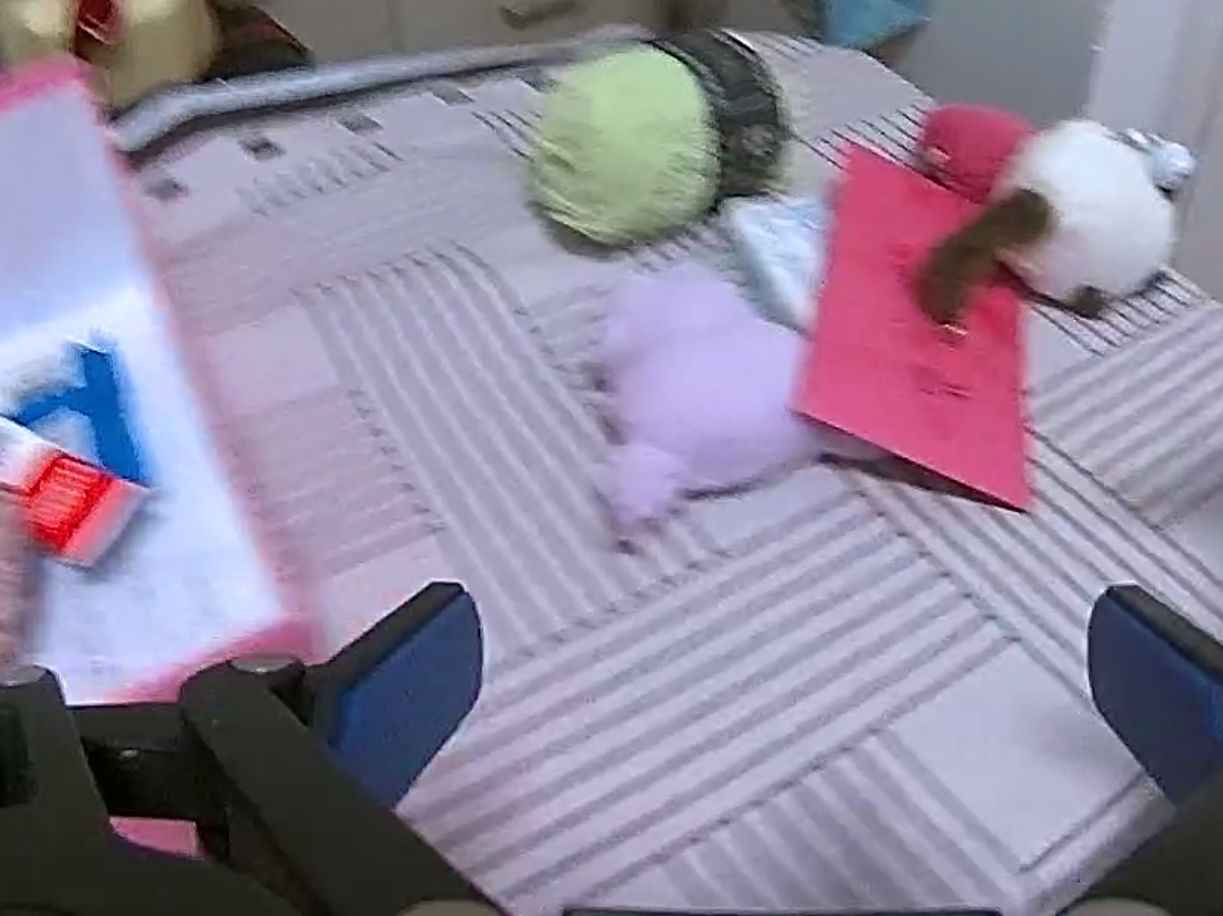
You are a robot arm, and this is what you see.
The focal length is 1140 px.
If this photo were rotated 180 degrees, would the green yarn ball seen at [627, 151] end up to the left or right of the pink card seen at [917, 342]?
right
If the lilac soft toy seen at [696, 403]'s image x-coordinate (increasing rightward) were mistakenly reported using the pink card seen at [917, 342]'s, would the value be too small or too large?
too large
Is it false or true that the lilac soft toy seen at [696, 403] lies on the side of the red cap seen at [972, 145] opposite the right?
true
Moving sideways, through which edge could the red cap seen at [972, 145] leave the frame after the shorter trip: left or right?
right
